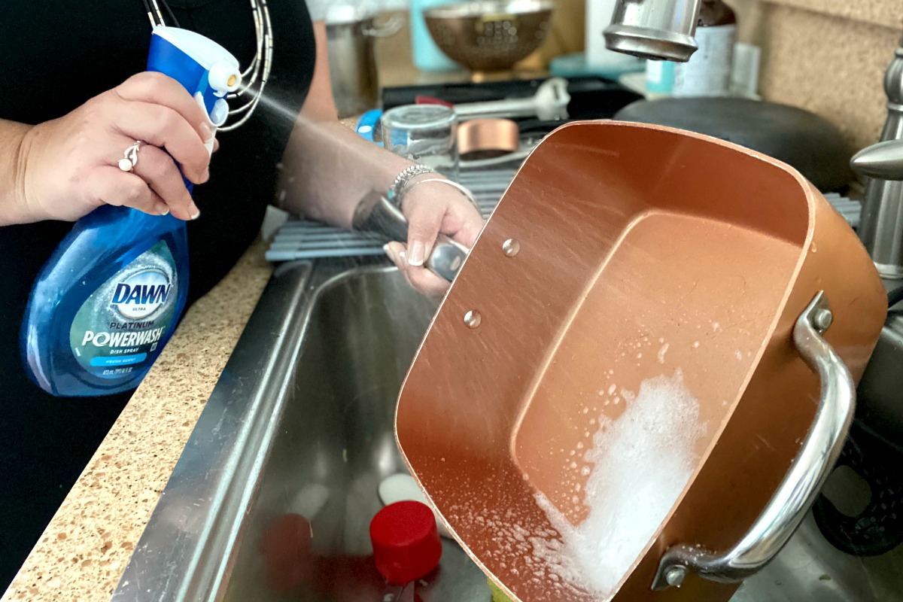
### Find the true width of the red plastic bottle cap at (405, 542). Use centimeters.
4cm wide.

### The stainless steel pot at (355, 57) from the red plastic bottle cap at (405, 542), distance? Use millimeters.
Around 709mm.

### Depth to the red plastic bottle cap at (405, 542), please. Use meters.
0.66m.

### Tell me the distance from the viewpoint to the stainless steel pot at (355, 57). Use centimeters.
It's about 120cm away.

